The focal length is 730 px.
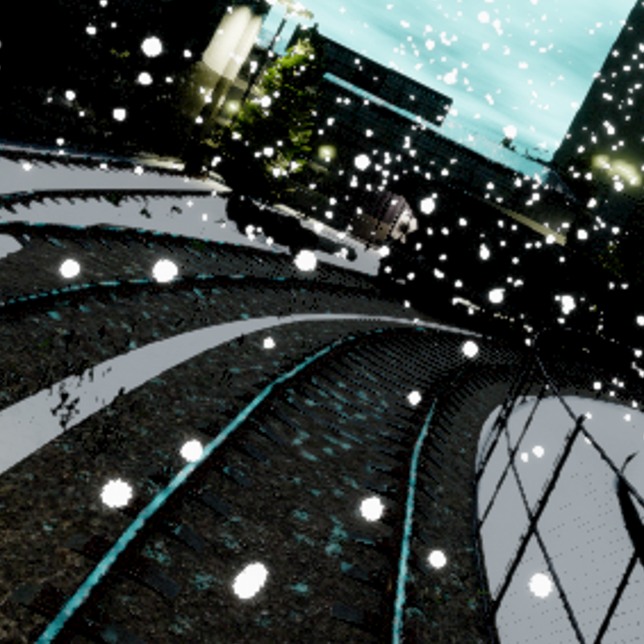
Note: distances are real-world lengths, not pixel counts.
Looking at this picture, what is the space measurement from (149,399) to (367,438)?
318 cm

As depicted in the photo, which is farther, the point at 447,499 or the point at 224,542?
the point at 447,499

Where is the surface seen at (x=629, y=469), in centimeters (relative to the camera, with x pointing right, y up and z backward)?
(673, -316, -1601)

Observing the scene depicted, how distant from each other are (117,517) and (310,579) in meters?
1.65

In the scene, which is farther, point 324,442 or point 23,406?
point 324,442

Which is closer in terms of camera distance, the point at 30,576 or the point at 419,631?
the point at 30,576

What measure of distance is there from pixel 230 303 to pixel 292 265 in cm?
772

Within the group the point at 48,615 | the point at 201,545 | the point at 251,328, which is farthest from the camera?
the point at 251,328

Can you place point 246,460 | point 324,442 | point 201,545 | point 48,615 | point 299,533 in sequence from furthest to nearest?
1. point 324,442
2. point 246,460
3. point 299,533
4. point 201,545
5. point 48,615

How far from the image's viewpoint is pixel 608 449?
19162 millimetres

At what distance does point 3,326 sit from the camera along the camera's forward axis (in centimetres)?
884

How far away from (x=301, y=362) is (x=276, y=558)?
589 cm

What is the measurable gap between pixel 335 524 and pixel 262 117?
111ft

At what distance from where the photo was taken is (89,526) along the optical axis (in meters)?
6.13

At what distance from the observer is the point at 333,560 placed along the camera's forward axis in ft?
23.6

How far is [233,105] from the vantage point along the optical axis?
1653 inches

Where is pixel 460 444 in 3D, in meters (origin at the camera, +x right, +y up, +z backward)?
(2.39, -1.96, -12.66)

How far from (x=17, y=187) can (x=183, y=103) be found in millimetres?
21384

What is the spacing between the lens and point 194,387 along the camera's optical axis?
9.79 m

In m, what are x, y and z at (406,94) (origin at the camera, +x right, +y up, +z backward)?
(5.29, 14.37, -44.11)

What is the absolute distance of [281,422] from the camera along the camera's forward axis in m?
9.84

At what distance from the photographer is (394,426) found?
11649mm

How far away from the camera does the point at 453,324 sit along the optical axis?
26.7m
